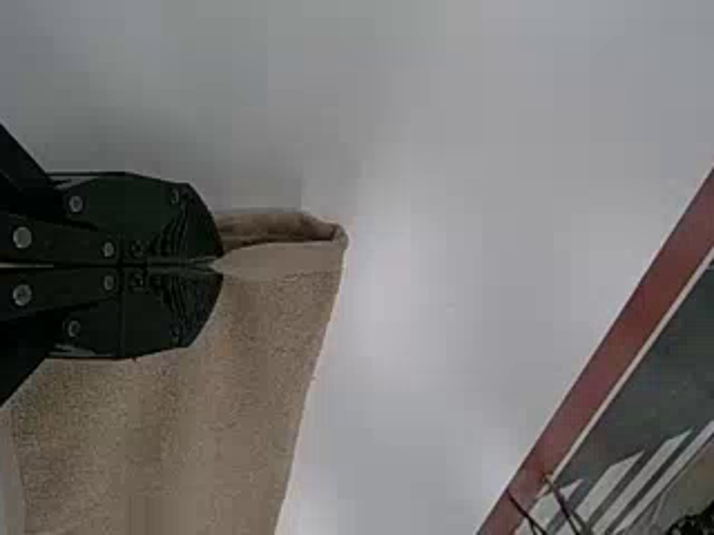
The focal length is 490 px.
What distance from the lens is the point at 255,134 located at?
0.218 meters

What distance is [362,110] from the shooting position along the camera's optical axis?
0.766 feet

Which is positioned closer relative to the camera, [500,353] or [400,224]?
[400,224]

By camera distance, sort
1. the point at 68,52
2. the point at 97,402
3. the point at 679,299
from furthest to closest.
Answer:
the point at 679,299 → the point at 97,402 → the point at 68,52

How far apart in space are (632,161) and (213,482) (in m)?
0.379

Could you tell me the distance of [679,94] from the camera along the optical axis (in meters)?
0.332

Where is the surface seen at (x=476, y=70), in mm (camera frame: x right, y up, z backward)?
(62, 103, -247)

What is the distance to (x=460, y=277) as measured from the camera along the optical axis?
340mm

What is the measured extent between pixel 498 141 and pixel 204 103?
0.168 metres

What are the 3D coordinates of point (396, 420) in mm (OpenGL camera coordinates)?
(34, -131, -412)

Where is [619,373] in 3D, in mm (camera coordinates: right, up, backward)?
(1642, -664, -2924)

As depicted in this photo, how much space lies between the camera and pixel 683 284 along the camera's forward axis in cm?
262.7

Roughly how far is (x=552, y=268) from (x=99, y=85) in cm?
33.2

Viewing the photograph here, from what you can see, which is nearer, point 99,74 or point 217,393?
point 99,74

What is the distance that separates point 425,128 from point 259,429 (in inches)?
8.46

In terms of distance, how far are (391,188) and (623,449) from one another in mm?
4609

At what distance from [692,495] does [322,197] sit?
9269 mm

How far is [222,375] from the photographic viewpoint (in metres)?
0.285

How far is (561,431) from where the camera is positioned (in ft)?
9.995

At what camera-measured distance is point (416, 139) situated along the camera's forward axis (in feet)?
0.840

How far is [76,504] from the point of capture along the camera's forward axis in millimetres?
288

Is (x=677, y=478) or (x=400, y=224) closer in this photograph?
(x=400, y=224)

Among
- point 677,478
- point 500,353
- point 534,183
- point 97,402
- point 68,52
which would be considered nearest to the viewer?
point 68,52
